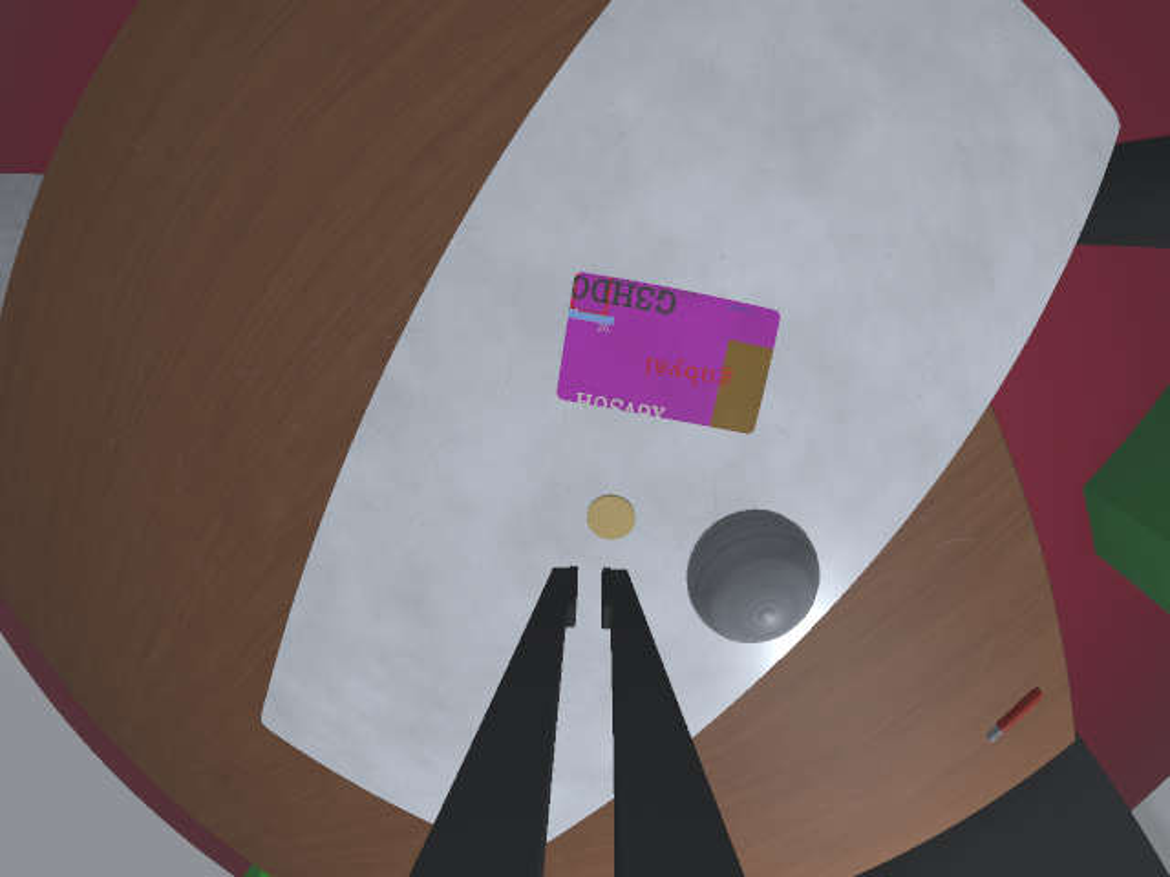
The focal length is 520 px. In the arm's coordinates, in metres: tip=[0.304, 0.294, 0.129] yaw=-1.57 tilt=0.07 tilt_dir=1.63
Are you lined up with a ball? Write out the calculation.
Ball: at (754, 576)
Going straight down, the gripper lands at: (608, 458)
Offset right in the picture ≈ 0.057 m
Offset up in the picture ≈ -0.025 m
Picture right, in the arm's axes = (cos(yaw), sin(yaw)) = (cos(-1.57), sin(-1.57)) = (0.001, -1.000)
Picture up, in the arm's axes = (-sin(yaw), cos(yaw)) = (1.000, 0.001)
Move = offset right · picture right + offset up · picture up = 0.057 · (0.001, -1.000) + (-0.025) · (1.000, 0.001) = (-0.025, -0.057) m
Goal = tip + move = (0.304, 0.294) + (-0.025, -0.057) = (0.279, 0.237) m
Length of the move = √((-0.025)² + (-0.057)²) = 0.062 m
Lined up (within 0.02 m)? 0.062 ≥ 0.02, so no
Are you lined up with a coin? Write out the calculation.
Coin: at (611, 516)
Going straight down, the gripper lands at: (608, 458)
Offset right in the picture ≈ 0.003 m
Offset up in the picture ≈ -0.027 m
Picture right, in the arm's axes = (cos(yaw), sin(yaw)) = (cos(-1.57), sin(-1.57)) = (0.001, -1.000)
Picture up, in the arm's axes = (-sin(yaw), cos(yaw)) = (1.000, 0.001)
Move = offset right · picture right + offset up · picture up = 0.003 · (0.001, -1.000) + (-0.027) · (1.000, 0.001) = (-0.027, -0.003) m
Goal = tip + move = (0.304, 0.294) + (-0.027, -0.003) = (0.277, 0.291) m
Length of the move = √((-0.027)² + (-0.003)²) = 0.027 m
Lined up (within 0.02 m)? 0.027 ≥ 0.02, so no
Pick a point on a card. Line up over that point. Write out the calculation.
Card: at (666, 353)
Going straight down, the gripper lands at: (608, 458)
Offset right in the picture ≈ 0.023 m
Offset up in the picture ≈ 0.046 m
Picture right, in the arm's axes = (cos(yaw), sin(yaw)) = (cos(-1.57), sin(-1.57)) = (0.001, -1.000)
Picture up, in the arm's axes = (-sin(yaw), cos(yaw)) = (1.000, 0.001)
Move = offset right · picture right + offset up · picture up = 0.023 · (0.001, -1.000) + 0.046 · (1.000, 0.001) = (0.046, -0.023) m
Goal = tip + move = (0.304, 0.294) + (0.046, -0.023) = (0.350, 0.271) m
Length of the move = √(0.046² + (-0.023)²) = 0.051 m
Already lined up (within 0.02 m)? 0.051 ≥ 0.02, so no
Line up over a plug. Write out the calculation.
Plug: at (1015, 715)
Going straight down, the gripper lands at: (608, 458)
Offset right in the picture ≈ 0.313 m
Offset up in the picture ≈ -0.188 m
Picture right, in the arm's axes = (cos(yaw), sin(yaw)) = (cos(-1.57), sin(-1.57)) = (0.001, -1.000)
Picture up, in the arm's axes = (-sin(yaw), cos(yaw)) = (1.000, 0.001)
Move = offset right · picture right + offset up · picture up = 0.313 · (0.001, -1.000) + (-0.188) · (1.000, 0.001) = (-0.188, -0.313) m
Goal = tip + move = (0.304, 0.294) + (-0.188, -0.313) = (0.116, -0.019) m
Length of the move = √((-0.188)² + (-0.313)²) = 0.365 m
Already lined up (within 0.02 m)? 0.365 ≥ 0.02, so no
